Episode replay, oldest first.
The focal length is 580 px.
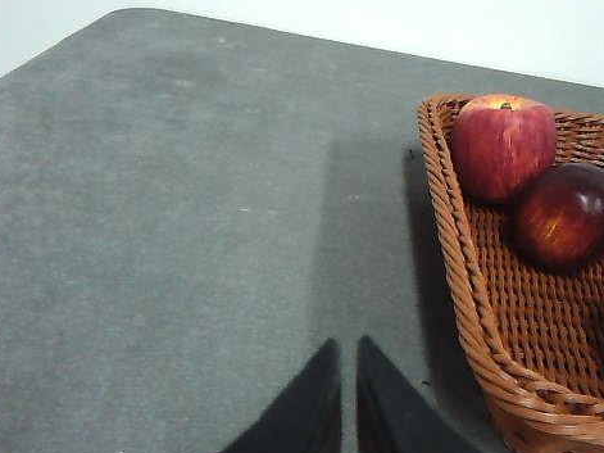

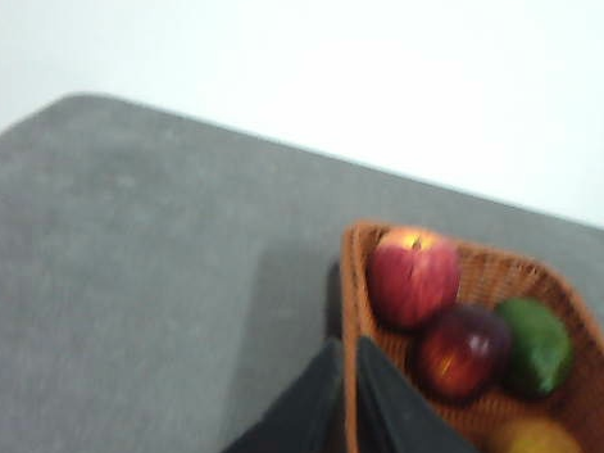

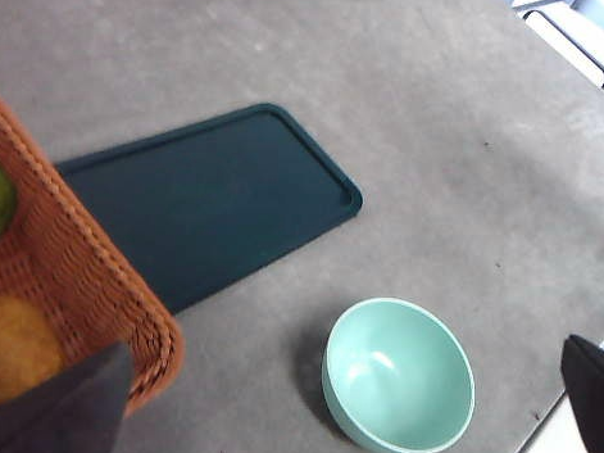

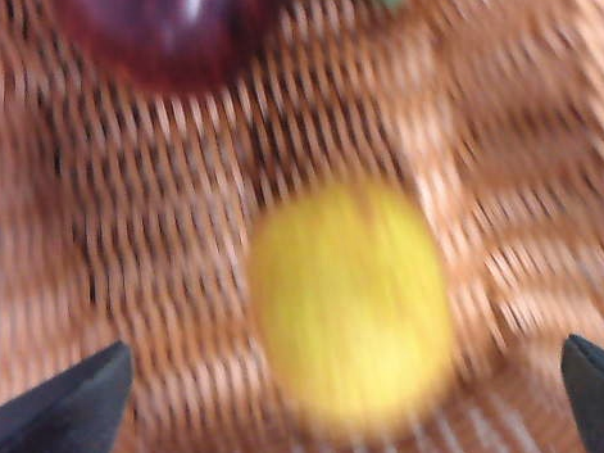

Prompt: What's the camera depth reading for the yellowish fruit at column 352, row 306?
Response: ~6.1 inches

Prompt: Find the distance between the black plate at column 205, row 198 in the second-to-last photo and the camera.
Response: ~20.8 inches

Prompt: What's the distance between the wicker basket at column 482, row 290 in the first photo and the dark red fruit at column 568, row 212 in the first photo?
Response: ~4.4 inches

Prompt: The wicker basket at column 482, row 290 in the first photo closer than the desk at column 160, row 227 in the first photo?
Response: yes

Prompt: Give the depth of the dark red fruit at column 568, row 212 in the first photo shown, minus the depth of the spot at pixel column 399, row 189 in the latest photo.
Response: 4.4 inches

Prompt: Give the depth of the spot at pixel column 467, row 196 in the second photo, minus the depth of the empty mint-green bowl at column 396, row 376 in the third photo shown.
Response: 11.7 inches

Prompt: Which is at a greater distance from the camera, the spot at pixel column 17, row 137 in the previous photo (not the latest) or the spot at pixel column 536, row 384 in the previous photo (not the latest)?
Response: the spot at pixel column 536, row 384 in the previous photo (not the latest)

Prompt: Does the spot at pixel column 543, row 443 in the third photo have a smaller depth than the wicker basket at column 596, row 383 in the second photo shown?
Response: no

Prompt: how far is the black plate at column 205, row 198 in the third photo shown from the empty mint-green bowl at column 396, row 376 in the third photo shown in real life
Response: ~8.9 inches

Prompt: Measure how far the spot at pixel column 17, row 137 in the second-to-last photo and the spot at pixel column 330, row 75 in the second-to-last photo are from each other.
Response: ~15.1 inches

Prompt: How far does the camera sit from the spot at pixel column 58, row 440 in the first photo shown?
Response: ~9.0 inches

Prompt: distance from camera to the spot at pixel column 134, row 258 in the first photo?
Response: ~12.7 inches

